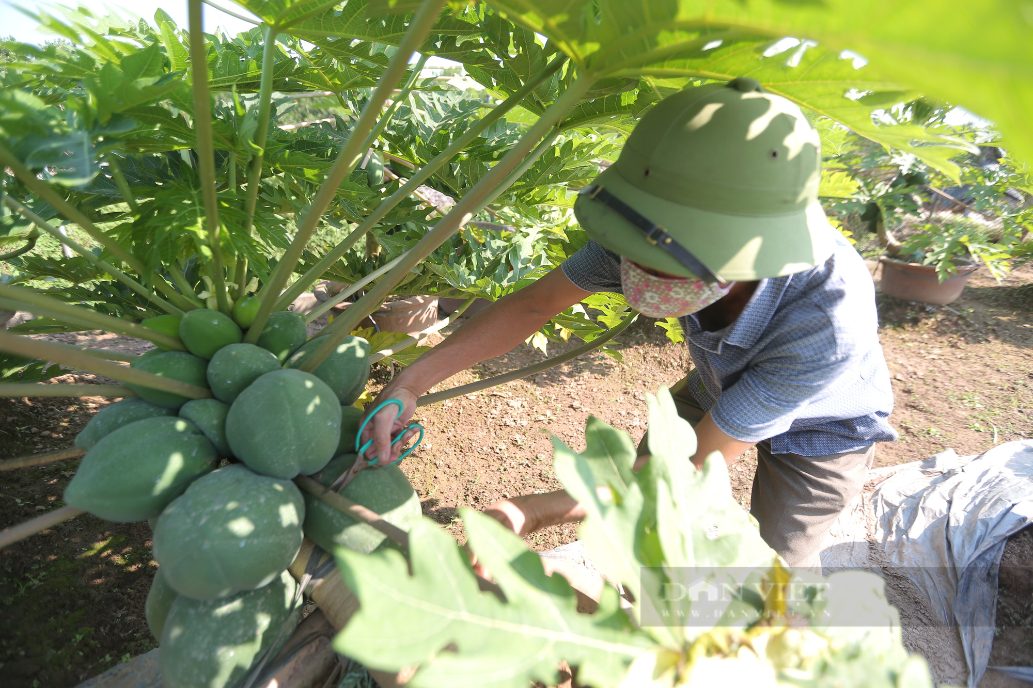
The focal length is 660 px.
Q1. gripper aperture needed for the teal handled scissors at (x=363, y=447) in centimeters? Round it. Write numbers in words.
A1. Six centimetres.

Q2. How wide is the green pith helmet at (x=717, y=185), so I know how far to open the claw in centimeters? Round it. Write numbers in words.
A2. Twenty-six centimetres.

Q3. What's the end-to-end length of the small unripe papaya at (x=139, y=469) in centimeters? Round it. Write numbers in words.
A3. Sixteen centimetres.

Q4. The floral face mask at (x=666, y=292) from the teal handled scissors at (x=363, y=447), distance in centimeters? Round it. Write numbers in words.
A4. Forty-two centimetres.

